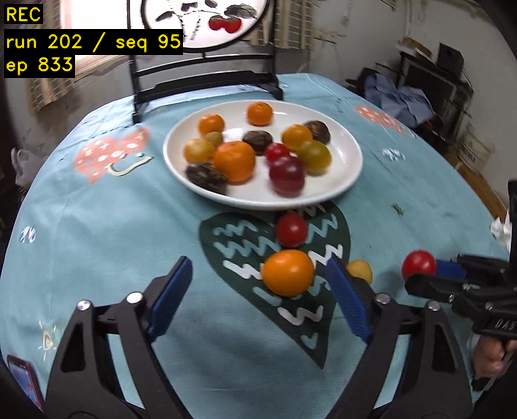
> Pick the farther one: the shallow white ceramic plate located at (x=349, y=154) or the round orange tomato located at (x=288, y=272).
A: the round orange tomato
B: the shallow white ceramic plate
B
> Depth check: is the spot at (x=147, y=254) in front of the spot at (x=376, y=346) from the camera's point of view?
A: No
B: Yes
A
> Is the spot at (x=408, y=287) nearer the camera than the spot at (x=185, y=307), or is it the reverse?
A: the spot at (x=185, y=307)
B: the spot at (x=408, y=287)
B
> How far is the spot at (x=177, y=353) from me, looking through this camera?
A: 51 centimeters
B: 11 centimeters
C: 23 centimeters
B
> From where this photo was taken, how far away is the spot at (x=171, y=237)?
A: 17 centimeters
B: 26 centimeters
A
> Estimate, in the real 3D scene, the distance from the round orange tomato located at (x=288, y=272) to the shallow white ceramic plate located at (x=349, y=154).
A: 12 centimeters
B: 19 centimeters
B
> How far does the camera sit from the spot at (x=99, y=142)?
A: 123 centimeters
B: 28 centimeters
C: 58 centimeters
B
